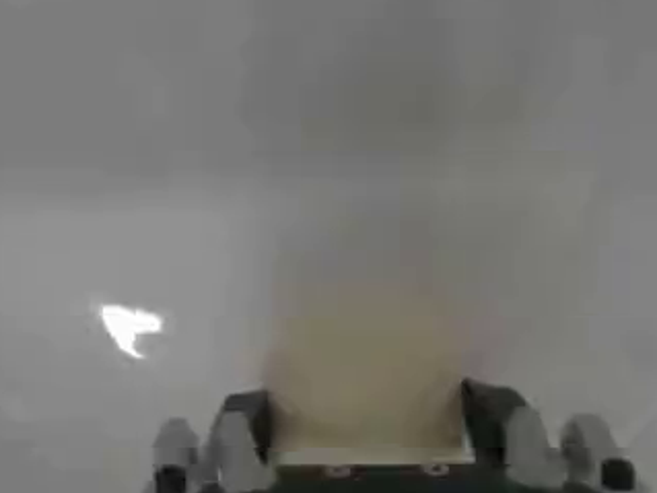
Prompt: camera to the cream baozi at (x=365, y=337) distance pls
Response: 22.5 cm

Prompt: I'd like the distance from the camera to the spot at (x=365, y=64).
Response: 21.1 cm

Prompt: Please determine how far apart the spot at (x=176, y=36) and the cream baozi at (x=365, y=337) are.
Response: 11.3 cm

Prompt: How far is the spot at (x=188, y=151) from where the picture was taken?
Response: 21.1 cm

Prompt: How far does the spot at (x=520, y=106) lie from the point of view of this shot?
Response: 21.9 cm

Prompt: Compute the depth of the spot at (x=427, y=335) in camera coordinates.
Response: 22.8 cm

